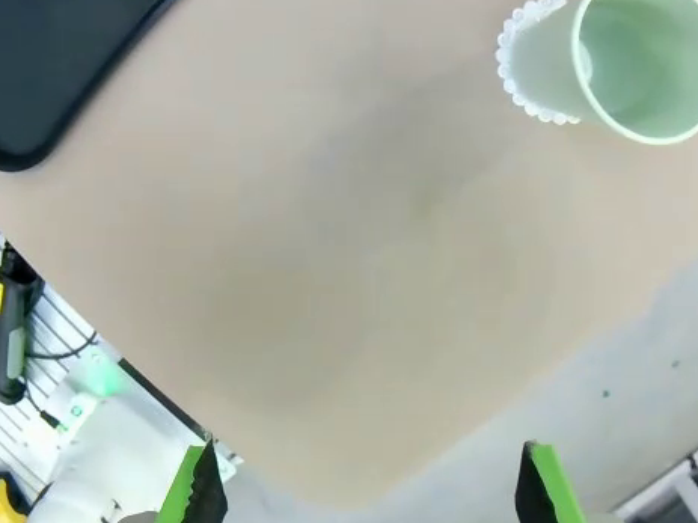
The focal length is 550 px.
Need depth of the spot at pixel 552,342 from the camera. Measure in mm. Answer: 432
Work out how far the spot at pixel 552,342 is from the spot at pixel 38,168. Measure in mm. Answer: 454
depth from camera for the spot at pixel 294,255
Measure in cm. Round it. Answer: 42
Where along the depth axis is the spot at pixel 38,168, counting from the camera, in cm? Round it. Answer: 40
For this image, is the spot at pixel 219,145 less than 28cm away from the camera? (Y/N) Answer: N
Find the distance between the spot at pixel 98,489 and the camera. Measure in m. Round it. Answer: 0.49
